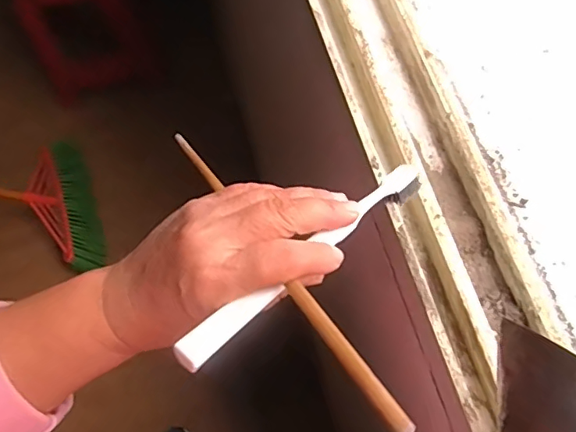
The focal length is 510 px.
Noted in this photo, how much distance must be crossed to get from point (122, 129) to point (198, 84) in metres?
0.269

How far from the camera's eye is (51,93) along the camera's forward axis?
1.365 meters

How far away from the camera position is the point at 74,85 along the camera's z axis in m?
1.386

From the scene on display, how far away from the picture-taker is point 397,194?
1.042 feet

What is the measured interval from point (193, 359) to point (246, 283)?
41mm

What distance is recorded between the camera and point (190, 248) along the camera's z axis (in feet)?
0.801

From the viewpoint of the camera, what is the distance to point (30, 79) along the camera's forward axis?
52.01 inches

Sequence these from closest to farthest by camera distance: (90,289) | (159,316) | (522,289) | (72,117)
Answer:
(159,316)
(90,289)
(522,289)
(72,117)

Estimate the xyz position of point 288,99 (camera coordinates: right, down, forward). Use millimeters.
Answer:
(1, -341, 1497)

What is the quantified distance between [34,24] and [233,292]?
4.083 feet

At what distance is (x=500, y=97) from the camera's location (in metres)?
0.404

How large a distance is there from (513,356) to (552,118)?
203mm

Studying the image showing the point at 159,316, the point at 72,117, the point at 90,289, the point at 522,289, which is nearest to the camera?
the point at 159,316

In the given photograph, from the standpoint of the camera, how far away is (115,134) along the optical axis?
1518mm

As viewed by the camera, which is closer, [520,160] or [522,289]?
[522,289]

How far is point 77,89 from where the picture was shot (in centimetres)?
139.6

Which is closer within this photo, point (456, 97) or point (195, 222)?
point (195, 222)

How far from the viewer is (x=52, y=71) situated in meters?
1.328

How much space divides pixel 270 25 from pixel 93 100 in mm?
541

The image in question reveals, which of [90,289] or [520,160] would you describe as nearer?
[90,289]

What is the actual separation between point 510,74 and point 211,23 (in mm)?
1255

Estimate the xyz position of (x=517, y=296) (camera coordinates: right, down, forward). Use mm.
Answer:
(156, 55, 348)

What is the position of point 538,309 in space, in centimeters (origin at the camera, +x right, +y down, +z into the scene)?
(16.2, 6.1, 33.1)
